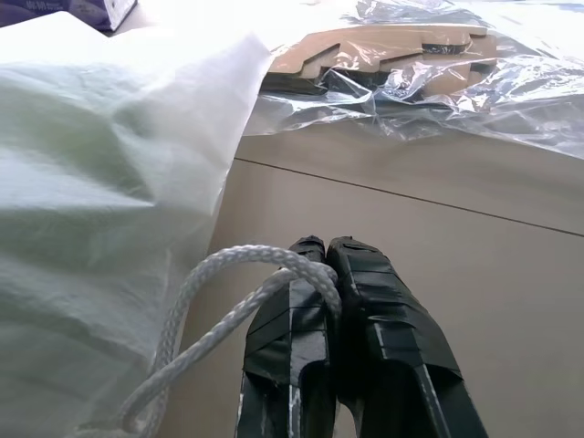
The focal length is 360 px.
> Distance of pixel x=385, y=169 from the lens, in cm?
Around 21.6 centimeters.
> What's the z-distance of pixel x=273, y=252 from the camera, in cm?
Around 7.0 centimeters.
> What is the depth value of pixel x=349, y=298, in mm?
Around 66 millimeters.
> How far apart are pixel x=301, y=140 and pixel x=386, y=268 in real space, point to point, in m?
Around 0.170 meters.
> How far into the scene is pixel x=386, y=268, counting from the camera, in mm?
Around 73 millimeters.
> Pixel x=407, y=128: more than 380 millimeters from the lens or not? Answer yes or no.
No.
